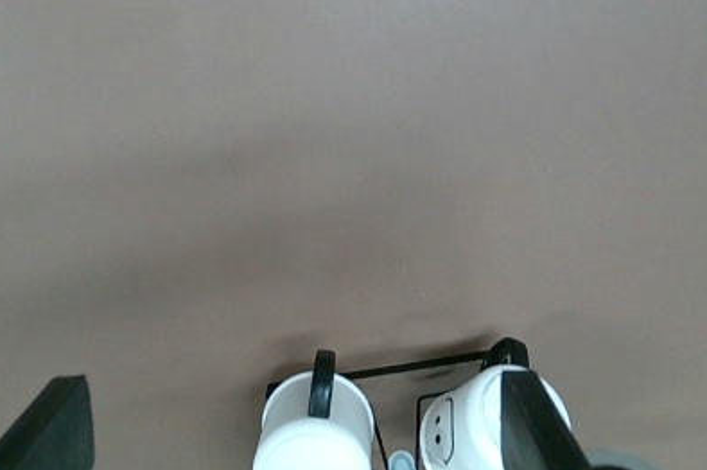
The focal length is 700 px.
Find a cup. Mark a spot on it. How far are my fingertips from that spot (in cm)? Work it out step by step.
Where the fingertips would meet: pixel (297, 384), depth: about 16.4 cm
Cup: pixel (313, 456), depth: about 50.4 cm
Ahead = object depth - fingertip depth = 50.4 - 16.4 = 34.0 cm
Right of the fingertips: about -1.2 cm
Down from the fingertips: about 17.7 cm
Distance = sqrt(ahead^2 + right^2 + down^2) = sqrt(34.0^2 + (-1.2)^2 + 17.7^2) = 38.4 cm
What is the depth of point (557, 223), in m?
0.623
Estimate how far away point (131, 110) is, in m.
0.609
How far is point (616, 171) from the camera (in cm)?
61.6
